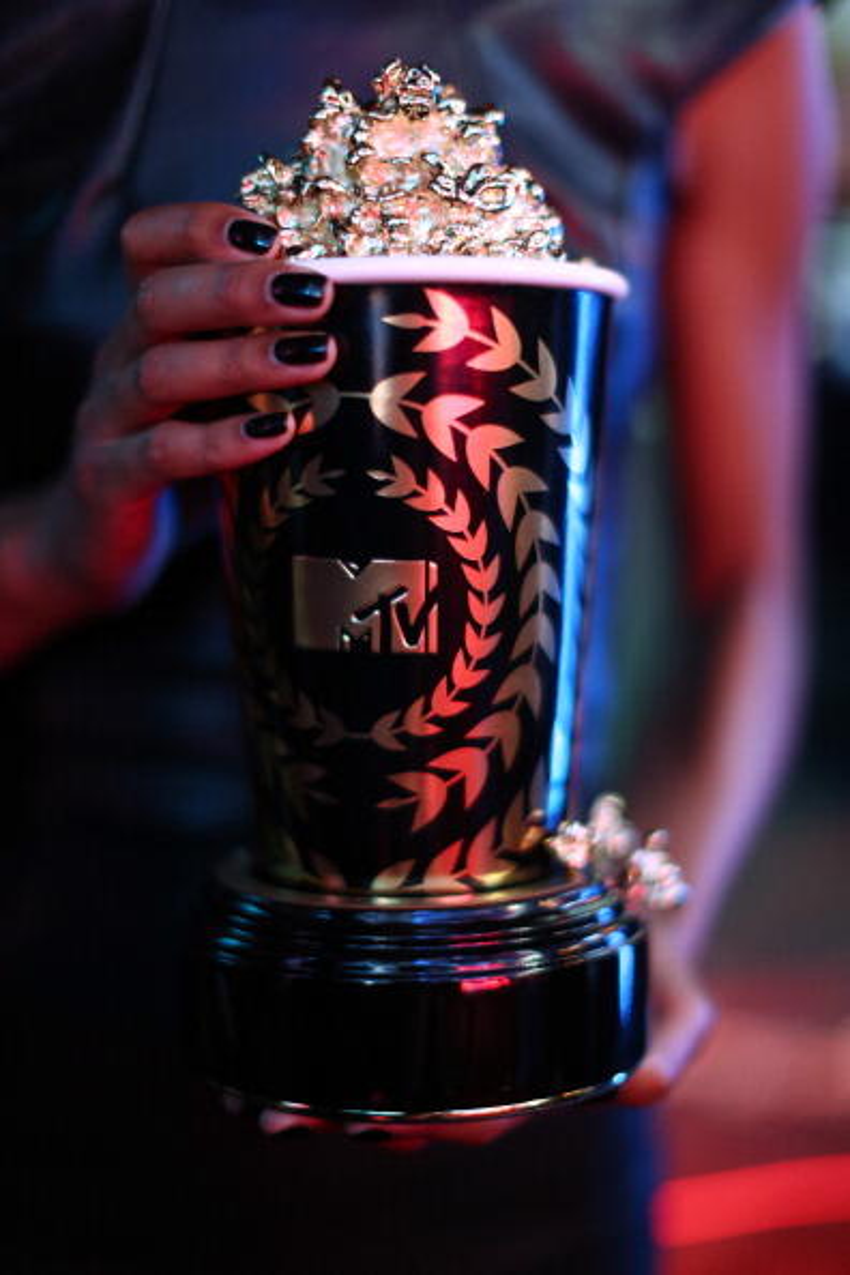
- Please, the length of the black trophy base near x=421, y=999 in centimeters? Answer in JSON.
- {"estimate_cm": 12.3}
